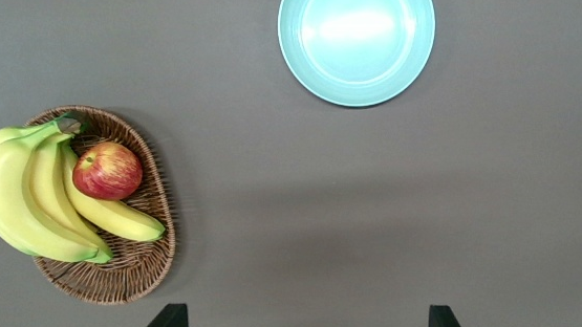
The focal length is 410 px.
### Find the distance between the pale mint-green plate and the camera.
About 52.4 centimetres.

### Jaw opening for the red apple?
I'd say 7.3 centimetres.

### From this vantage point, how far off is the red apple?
Roughly 49.5 centimetres.

